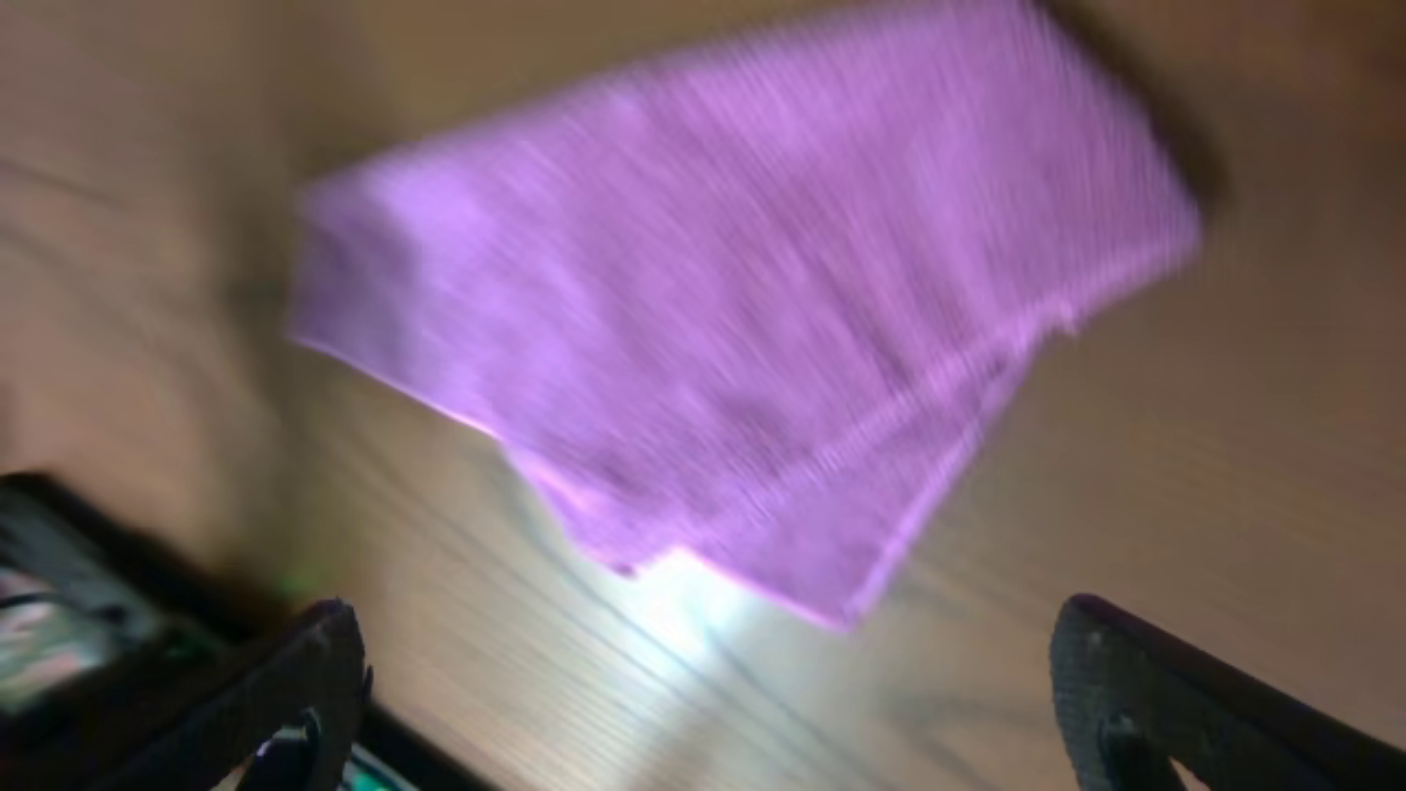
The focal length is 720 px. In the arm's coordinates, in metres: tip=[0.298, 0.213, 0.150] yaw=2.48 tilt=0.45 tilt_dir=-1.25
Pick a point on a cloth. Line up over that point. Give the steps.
Cloth: at (719, 273)
Where the gripper would land: (876, 415)
Error right in the image ≈ -0.057 m
Error up in the image ≈ 0.048 m
Image right, in the arm's axes = (cos(yaw), sin(yaw)) = (cos(2.48), sin(2.48)) = (-0.789, 0.614)
Image up, in the arm's axes = (-sin(yaw), cos(yaw)) = (-0.614, -0.789)
Move = error right × image right + error up × image up = -0.057 × (-0.789, 0.614) + 0.048 × (-0.614, -0.789) = (0.016, -0.073) m
Goal = tip + move = (0.298, 0.213) + (0.016, -0.073) = (0.314, 0.140) m
Length of the move = √(0.016² + (-0.073)²) = 0.075 m
Lined up already (within 0.02 m)? 0.075 ≥ 0.02, so no
